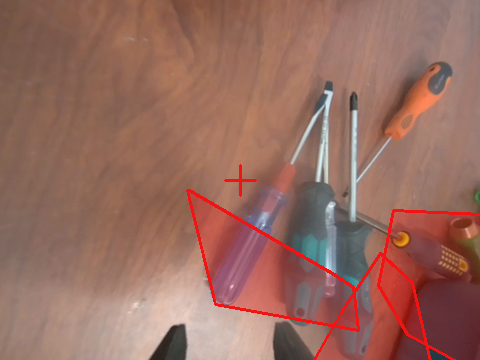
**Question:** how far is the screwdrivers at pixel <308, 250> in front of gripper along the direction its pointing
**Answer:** ~6.9 cm

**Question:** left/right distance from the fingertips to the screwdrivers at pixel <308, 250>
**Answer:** 5.5 cm right

